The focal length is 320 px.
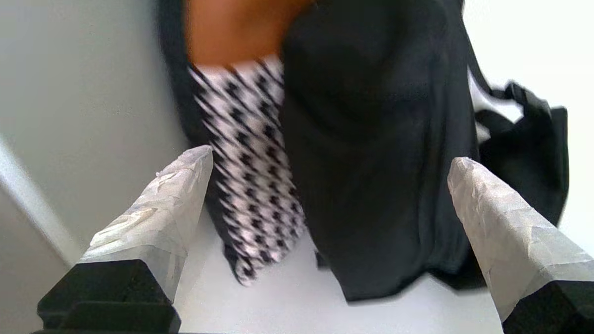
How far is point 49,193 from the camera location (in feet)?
0.574

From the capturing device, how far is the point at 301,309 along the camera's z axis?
0.957 feet

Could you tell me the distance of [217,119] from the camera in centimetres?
21.8

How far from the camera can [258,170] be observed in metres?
0.248

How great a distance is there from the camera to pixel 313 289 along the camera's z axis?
1.010 feet

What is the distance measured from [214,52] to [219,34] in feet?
0.036

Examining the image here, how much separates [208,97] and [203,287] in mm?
196

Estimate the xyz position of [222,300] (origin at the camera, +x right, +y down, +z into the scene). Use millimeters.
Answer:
(-71, 126, 302)

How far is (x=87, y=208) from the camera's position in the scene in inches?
7.72

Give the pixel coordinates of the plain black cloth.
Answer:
[380, 164]

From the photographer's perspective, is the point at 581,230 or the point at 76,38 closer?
the point at 76,38

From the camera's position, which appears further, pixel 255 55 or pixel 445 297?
pixel 445 297

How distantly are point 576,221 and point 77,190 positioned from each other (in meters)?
0.482

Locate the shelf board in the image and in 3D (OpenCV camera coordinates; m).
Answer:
(281,311), at (-0.014, 0.132, 0.291)

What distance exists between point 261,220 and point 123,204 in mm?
104

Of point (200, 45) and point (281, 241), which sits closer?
point (200, 45)

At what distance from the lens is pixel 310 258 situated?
13.24 inches

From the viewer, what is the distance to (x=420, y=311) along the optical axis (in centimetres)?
28.5

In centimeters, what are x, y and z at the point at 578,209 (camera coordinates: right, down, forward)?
(33.6, 5.1, 37.5)
